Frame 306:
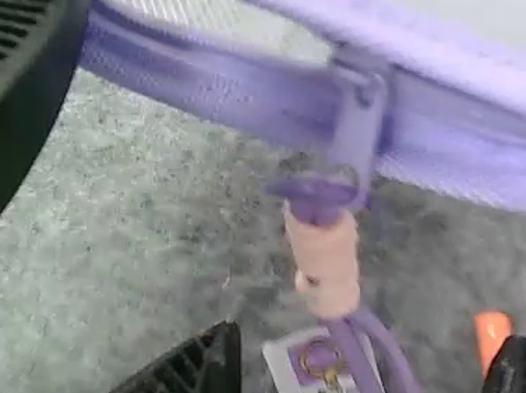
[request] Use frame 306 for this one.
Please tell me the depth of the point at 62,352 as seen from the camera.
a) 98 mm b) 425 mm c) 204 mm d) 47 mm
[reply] c) 204 mm
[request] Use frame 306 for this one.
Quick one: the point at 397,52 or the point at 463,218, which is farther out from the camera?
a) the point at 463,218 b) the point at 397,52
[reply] a) the point at 463,218
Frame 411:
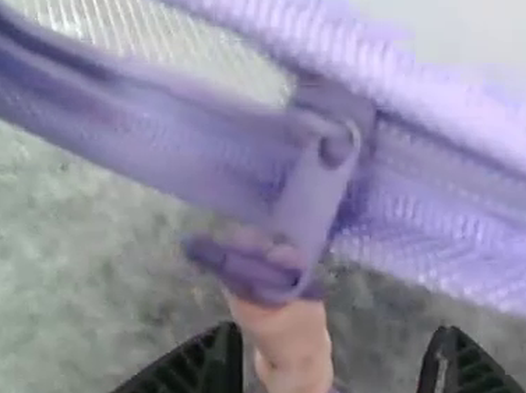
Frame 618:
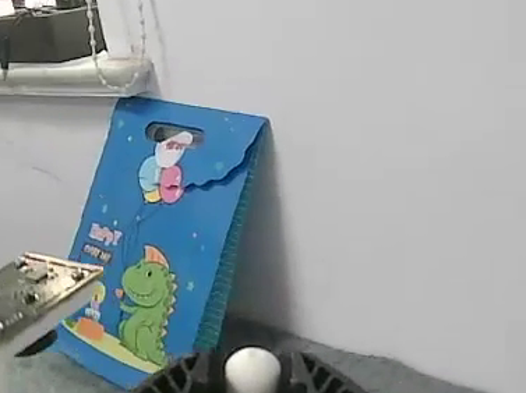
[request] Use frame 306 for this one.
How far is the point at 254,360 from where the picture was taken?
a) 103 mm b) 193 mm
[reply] b) 193 mm
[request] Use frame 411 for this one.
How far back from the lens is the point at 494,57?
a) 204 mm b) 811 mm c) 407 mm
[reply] a) 204 mm
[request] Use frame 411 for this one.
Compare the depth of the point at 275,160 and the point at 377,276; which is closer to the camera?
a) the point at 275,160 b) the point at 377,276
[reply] a) the point at 275,160
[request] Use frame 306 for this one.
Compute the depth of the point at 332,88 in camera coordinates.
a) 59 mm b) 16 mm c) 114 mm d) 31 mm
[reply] c) 114 mm
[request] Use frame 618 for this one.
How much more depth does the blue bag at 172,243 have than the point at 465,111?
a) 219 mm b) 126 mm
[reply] b) 126 mm
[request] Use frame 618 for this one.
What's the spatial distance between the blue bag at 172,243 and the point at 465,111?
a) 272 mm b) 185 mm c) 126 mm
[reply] a) 272 mm
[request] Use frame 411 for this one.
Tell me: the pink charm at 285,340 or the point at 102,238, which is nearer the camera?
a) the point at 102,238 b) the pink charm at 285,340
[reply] b) the pink charm at 285,340
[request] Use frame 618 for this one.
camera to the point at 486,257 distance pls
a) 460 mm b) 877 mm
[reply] a) 460 mm
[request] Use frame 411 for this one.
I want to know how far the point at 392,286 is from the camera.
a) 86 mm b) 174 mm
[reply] b) 174 mm
